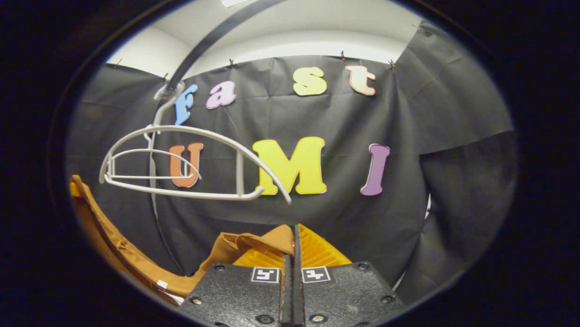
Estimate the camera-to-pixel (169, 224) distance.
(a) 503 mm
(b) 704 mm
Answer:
b
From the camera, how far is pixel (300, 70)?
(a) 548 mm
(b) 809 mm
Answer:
b
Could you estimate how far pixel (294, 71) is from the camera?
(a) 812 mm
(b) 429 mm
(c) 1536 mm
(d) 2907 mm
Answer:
a
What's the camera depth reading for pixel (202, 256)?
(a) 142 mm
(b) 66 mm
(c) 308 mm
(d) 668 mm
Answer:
d
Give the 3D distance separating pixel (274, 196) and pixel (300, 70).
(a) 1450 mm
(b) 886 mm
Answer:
b
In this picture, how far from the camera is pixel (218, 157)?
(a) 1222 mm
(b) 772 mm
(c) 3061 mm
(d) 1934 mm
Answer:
b
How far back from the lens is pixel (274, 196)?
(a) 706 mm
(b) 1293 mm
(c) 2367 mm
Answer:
a
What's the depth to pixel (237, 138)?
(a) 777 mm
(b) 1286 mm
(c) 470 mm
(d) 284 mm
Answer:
a
